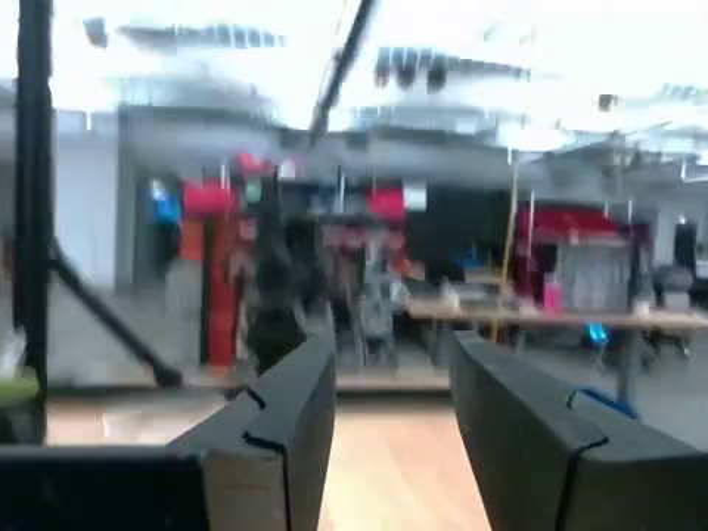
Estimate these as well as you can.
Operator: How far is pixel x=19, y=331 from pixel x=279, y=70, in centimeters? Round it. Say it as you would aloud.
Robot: three hundred seventy-seven centimetres
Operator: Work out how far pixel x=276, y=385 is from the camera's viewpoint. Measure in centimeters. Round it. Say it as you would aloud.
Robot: eight centimetres
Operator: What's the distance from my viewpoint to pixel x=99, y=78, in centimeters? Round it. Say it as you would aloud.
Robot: four hundred fourteen centimetres
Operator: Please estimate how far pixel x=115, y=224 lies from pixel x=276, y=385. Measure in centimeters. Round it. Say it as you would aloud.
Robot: five hundred eleven centimetres
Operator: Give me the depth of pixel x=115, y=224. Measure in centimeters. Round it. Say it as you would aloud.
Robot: four hundred sixty-two centimetres
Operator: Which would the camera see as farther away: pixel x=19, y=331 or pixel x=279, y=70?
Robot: pixel x=279, y=70
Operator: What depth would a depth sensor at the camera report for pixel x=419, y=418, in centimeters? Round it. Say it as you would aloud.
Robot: seventy-six centimetres
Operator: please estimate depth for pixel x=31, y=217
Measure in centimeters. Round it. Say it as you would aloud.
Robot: sixty-seven centimetres
